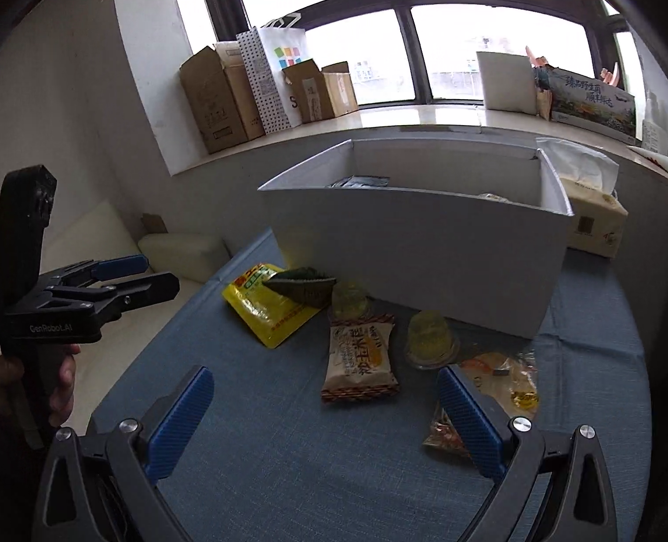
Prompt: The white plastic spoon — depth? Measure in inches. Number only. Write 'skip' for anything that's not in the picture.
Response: skip

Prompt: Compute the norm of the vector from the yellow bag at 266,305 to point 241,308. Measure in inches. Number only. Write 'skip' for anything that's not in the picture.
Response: 1.3

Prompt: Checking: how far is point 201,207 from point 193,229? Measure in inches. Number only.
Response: 6.0

